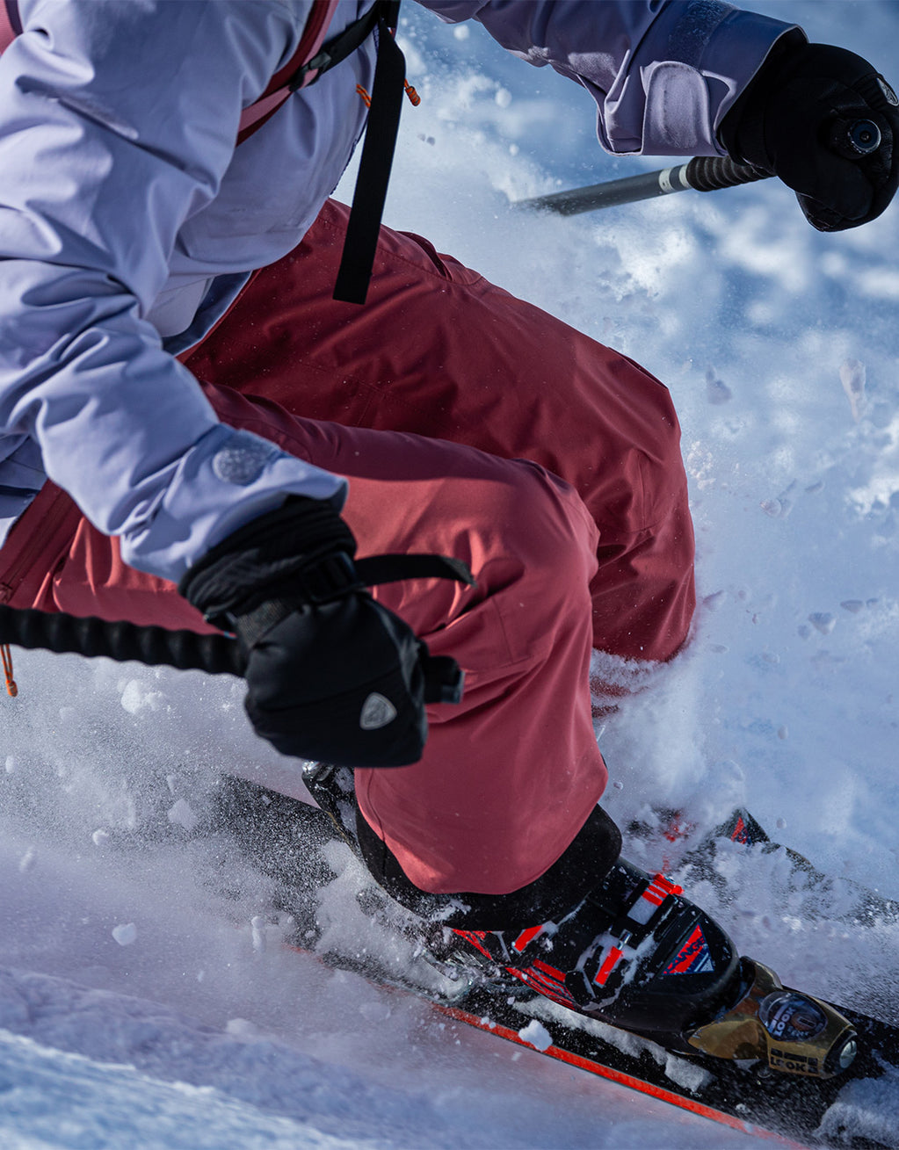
### Is the black ski glove seen at (x=323, y=640)'s width bigger than 10 cm?
Yep

### From the image, estimate how long the jacket cuff seen at (x=220, y=498) really is.
Around 12.7 cm

### Checking: how far is the jacket cuff seen at (x=220, y=498) from my camera right now?
Around 79.6 cm

